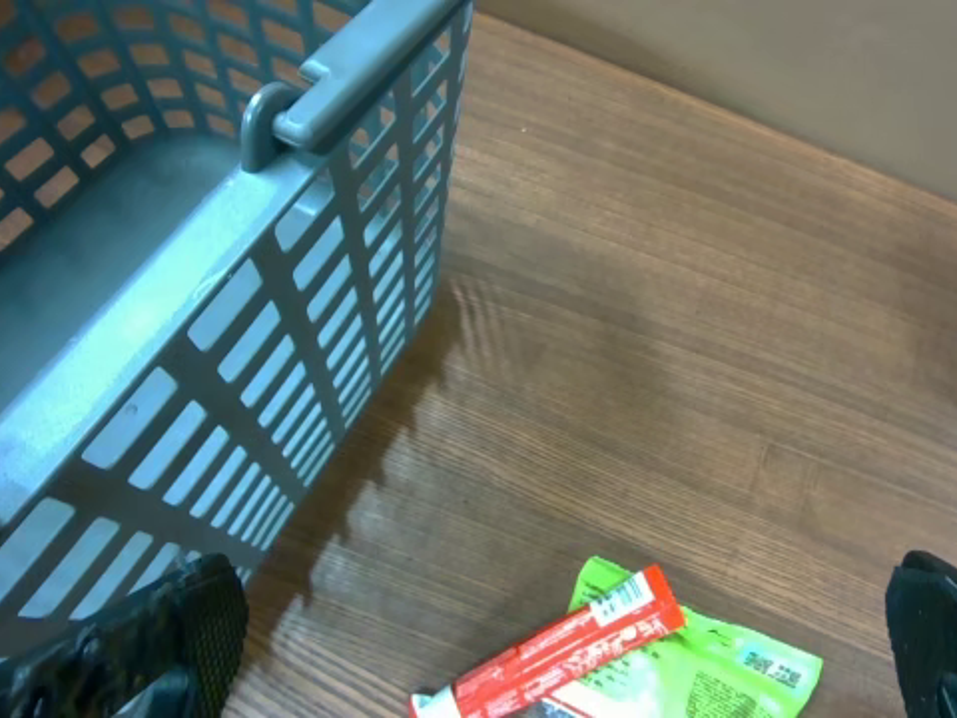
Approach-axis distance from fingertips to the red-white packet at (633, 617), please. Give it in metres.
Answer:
About 0.173 m, forward only.
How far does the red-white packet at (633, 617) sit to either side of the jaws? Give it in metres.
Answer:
Probably 0.033 m to the right.
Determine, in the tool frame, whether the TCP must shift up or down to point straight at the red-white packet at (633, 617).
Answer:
It's down.
